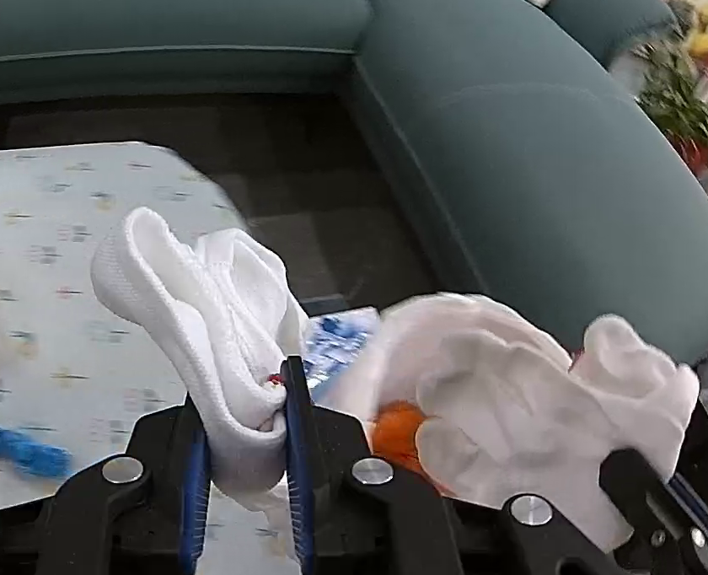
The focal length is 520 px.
Q: What's the camera's distance to pixel (346, 567), in millimetres? Answer in a sentence.
A: The distance between the lens and pixel (346, 567) is 73 millimeters.
Q: Quick sanity check: pixel (635, 244) more than 300 millimeters out from the camera?
A: Yes
Q: Work out how far pixel (405, 528) is from the camera's viewpoint. Measure in millimetres. Answer in a sentence.
A: The scene depth at pixel (405, 528) is 72 millimeters.
Q: What's the z-distance of pixel (348, 292) from the camera, in millimetres? Answer in a sentence.
A: Pixel (348, 292) has a depth from the camera of 986 millimeters.
